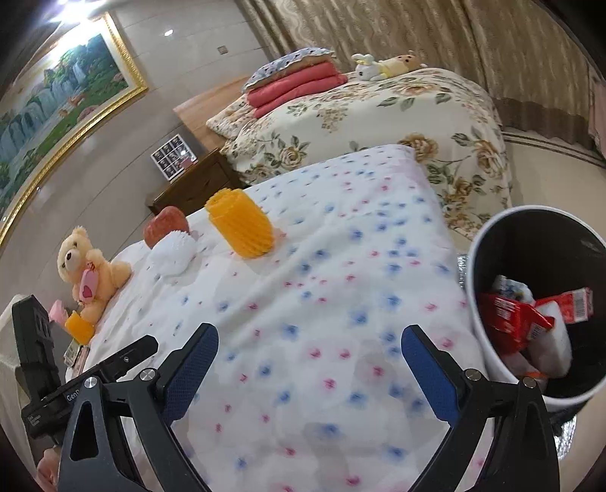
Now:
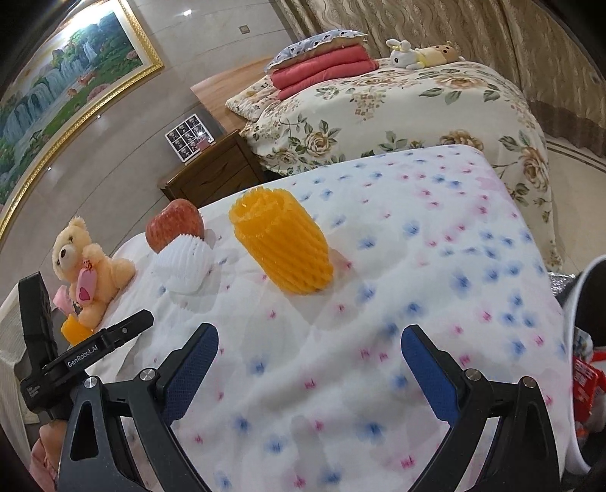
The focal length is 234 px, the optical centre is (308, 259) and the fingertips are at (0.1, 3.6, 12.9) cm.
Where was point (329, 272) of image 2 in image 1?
[270, 240]
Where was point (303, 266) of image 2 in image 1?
[252, 236]
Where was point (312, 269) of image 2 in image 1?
[258, 238]
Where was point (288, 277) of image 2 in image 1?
[243, 244]
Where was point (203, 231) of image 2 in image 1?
[188, 230]
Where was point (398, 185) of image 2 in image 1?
[328, 181]
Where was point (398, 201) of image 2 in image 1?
[325, 192]
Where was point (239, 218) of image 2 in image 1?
[210, 206]
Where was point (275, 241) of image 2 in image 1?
[233, 220]
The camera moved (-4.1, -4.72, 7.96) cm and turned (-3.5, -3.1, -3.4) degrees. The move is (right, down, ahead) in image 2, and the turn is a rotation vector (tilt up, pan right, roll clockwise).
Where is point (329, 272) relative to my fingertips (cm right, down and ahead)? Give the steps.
In image 1: (270, 240)
Lens distortion: small
Without the rotation = (270, 240) rotated by (3.5, 3.1, 3.4) degrees = (284, 224)
Shift in y = 224 − 272 = -48 px
Pixels from centre = 224 − 259 = -35 px
Depth = (focal length × move down − pixels from centre × move ahead) / shift = (234 × (-4.72) − (-35) × 7.96) / (-48) = (-1104.48 − (-278.6)) / (-48) = -825.88 / (-48) = 17.2 cm
Right of the camera = (x − centre x) × depth / focal length = (329 − 308) × 17.2 / 234 = 1.5 cm
Down from the camera = (y − centre y) × depth / focal length = (272 − 259) × 17.2 / 234 = 1.0 cm
Offset = (right, down, depth) − fingertips = (1.5, 1.0, 17.2) − (0.1, 3.6, 12.9) = (1.4, -2.6, 4.3) cm
Would closing now pinch that exact spot? no
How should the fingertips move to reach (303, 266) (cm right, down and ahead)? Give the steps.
In image 1: (252, 236)
Lens distortion: small
Without the rotation = (252, 236) rotated by (3.5, 3.1, 3.4) degrees = (267, 219)
Shift in y = 219 − 266 = -47 px
Pixels from centre = 219 − 259 = -40 px
Depth = (focal length × move down − pixels from centre × move ahead) / shift = (234 × (-4.72) − (-40) × 7.96) / (-47) = (-1104.48 − (-318.4)) / (-47) = -786.08 / (-47) = 16.7 cm
Right of the camera = (x − centre x) × depth / focal length = (303 − 308) × 16.7 / 234 = -0.4 cm
Down from the camera = (y − centre y) × depth / focal length = (266 − 259) × 16.7 / 234 = 0.5 cm
Offset = (right, down, depth) − fingertips = (-0.4, 0.5, 16.7) − (0.1, 3.6, 12.9) = (-0.5, -3.1, 3.8) cm
Would closing now pinch that exact spot? no
